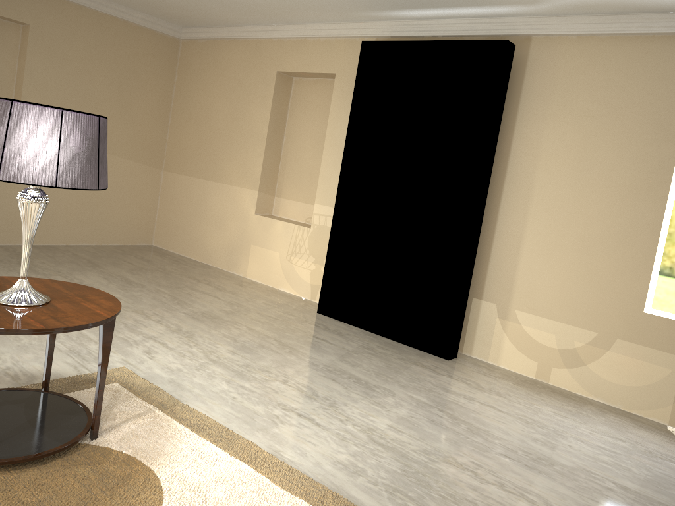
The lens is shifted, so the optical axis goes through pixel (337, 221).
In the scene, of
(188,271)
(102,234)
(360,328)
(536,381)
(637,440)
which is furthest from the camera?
(102,234)

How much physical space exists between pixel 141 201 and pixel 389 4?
3.47 meters

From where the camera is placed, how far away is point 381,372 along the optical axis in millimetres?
3467

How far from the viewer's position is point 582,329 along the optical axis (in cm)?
367

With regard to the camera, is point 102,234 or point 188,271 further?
point 102,234

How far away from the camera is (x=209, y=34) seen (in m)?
5.89

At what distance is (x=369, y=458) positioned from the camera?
7.82 feet

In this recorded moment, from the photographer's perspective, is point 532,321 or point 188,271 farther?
point 188,271

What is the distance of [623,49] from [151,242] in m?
4.90

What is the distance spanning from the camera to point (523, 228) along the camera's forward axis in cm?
392

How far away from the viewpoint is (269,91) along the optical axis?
5.41 metres

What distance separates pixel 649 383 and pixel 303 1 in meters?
3.51

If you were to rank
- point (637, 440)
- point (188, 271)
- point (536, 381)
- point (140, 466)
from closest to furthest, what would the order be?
point (140, 466) < point (637, 440) < point (536, 381) < point (188, 271)

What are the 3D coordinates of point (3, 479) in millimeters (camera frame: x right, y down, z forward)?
(-1051, 811, 1837)

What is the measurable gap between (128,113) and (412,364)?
3.94 m

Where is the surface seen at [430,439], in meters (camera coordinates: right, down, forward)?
(0.42, 0.99, 2.66)

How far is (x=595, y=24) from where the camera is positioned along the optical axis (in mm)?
3638

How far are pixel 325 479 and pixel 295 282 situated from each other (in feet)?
9.87

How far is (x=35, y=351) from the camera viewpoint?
292 centimetres

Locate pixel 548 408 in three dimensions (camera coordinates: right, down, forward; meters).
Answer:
(1.20, 1.07, 3.32)

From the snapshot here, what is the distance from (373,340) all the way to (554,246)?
1.38m

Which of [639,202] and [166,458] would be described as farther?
[639,202]

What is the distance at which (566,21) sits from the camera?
148 inches
